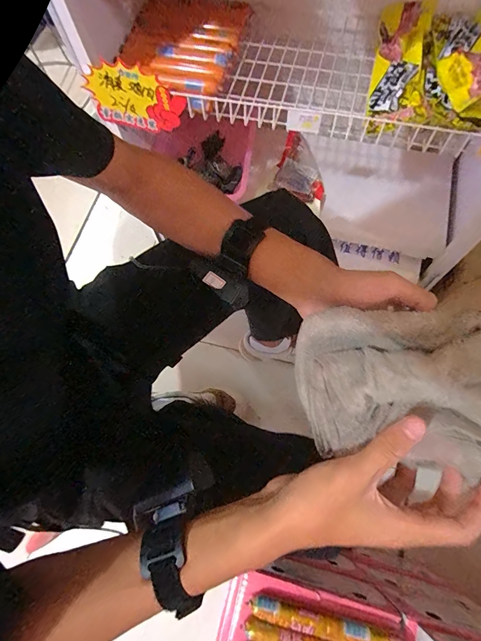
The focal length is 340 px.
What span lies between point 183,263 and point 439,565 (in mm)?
816

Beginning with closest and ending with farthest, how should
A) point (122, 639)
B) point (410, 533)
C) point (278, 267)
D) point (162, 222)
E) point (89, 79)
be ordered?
point (410, 533) → point (278, 267) → point (162, 222) → point (89, 79) → point (122, 639)

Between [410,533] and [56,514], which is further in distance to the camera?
[56,514]

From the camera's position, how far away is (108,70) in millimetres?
471

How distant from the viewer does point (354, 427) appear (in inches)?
10.73

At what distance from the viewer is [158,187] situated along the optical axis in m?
0.358

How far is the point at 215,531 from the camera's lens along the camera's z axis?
0.248 metres

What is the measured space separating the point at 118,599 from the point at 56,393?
27.9 centimetres

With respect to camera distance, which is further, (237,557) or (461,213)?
(461,213)

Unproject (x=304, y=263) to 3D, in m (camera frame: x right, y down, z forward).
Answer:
(0.063, -0.057, 0.332)

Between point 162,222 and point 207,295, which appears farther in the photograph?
point 207,295

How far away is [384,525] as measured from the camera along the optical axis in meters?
0.225

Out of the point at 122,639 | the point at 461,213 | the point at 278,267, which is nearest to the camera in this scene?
the point at 278,267

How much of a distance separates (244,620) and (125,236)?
105.1 centimetres

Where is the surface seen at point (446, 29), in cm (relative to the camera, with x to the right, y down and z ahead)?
(31.1, -44.0, 51.0)

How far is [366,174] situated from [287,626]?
79.8 cm

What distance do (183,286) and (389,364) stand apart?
0.346 m

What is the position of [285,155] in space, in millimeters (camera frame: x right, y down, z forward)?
(101, -369, 753)

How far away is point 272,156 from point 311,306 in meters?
0.552

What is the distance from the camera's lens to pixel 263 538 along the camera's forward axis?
0.779 ft

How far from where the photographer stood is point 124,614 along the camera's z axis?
0.243 meters

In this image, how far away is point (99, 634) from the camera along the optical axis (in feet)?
0.792

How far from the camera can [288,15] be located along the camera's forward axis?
0.603m
